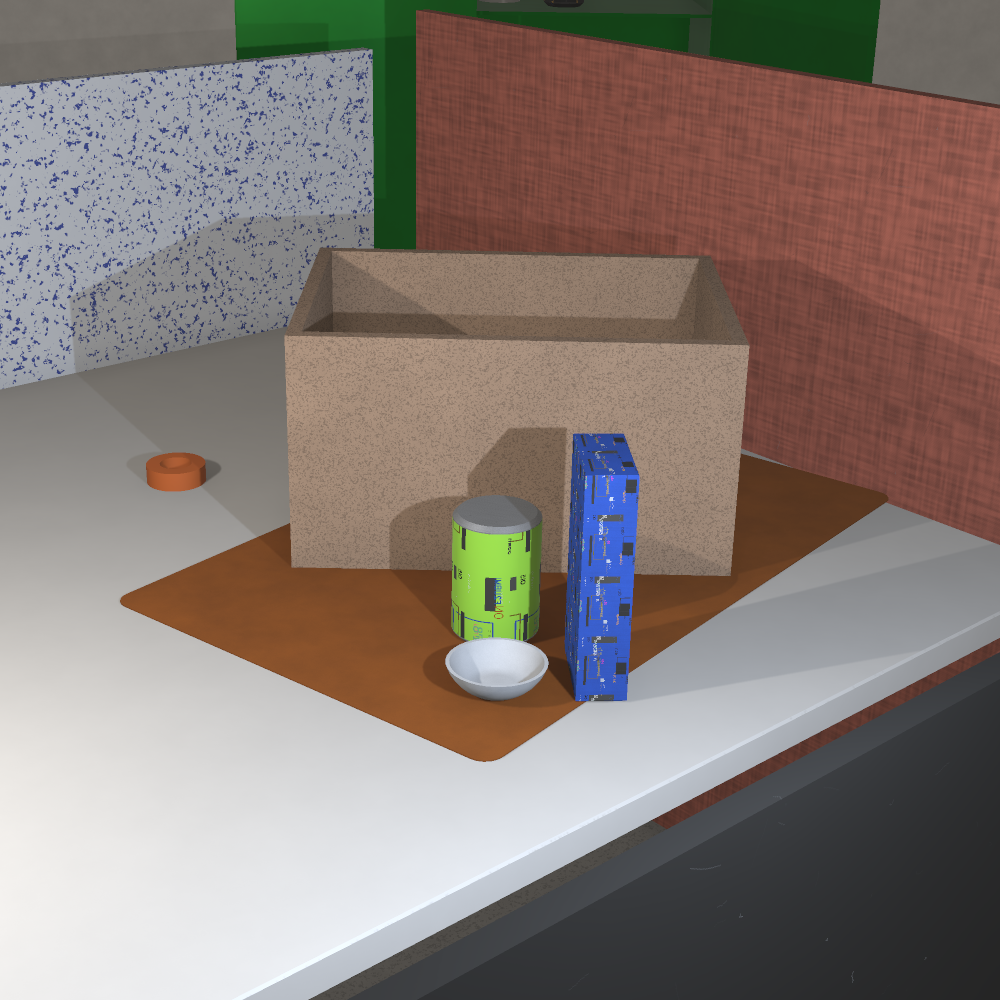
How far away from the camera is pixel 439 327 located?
68.37 inches

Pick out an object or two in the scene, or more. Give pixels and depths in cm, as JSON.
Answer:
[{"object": "bowl", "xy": [496, 667], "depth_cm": 134.9}]

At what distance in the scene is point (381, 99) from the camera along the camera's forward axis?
8.249 ft

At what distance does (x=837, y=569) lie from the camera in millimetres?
1550

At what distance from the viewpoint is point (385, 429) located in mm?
1475

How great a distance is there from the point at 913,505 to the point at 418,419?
2.019 ft

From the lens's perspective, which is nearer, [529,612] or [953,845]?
[953,845]

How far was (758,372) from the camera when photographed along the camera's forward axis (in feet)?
6.29

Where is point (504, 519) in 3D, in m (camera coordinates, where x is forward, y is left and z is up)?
(1.363, -0.004, -0.016)

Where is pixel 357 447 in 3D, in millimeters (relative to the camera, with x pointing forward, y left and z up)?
(1481, 126, 46)

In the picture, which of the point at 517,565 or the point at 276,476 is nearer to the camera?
the point at 517,565

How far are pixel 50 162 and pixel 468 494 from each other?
2.431 feet

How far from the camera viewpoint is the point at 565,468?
1489 millimetres

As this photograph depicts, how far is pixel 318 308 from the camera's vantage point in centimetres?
158.9

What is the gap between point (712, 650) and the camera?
4.589 feet

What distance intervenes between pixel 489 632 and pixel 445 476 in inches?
6.89

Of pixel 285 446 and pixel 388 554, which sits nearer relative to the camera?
pixel 388 554

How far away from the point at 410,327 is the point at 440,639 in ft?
1.47
